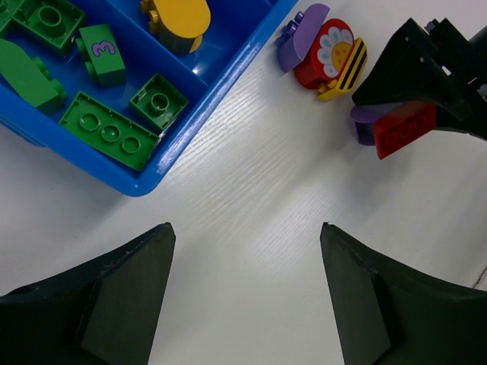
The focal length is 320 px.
Suppose this picture is shown in an ordinary, unmirrored preview. Does the purple lego located at (295,41) appear on the left or right side of the small green lego located at (99,49)?
right
Which has fewer pixel columns between it and the image's right edge: the small green lego located at (99,49) or the purple lego located at (295,41)?
the purple lego
